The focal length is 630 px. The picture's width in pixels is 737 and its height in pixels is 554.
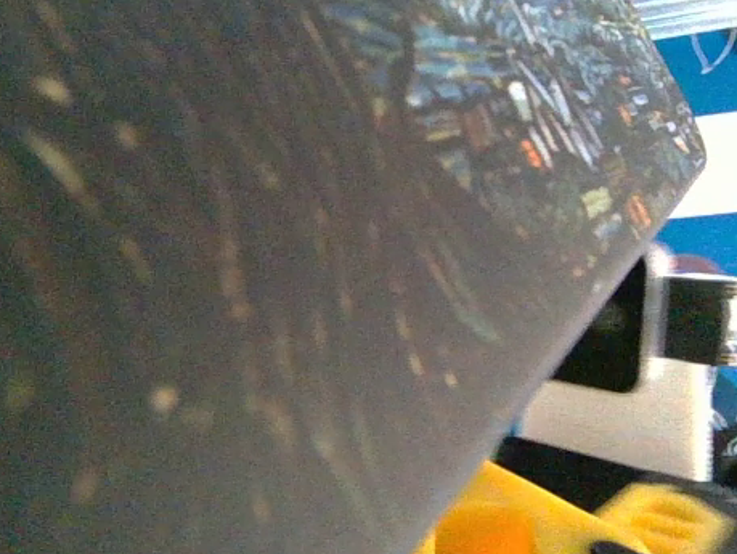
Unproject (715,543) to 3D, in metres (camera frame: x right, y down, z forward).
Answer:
(0.065, 0.050, 0.123)

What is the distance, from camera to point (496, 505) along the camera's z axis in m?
0.07

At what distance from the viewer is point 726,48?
27.58 inches

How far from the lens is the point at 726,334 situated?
0.17 m

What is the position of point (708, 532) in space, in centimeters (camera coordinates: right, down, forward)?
(6.6, 5.0, 12.8)

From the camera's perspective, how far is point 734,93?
2.276 feet

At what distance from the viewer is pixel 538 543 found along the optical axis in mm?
66

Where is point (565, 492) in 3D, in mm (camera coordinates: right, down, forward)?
(52, 57, 172)

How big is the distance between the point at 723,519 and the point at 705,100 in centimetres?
68.2

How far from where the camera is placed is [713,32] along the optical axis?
2.311ft

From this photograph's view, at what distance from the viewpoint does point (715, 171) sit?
0.69 meters

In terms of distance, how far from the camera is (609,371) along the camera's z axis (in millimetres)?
178

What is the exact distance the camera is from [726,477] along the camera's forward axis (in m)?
0.22
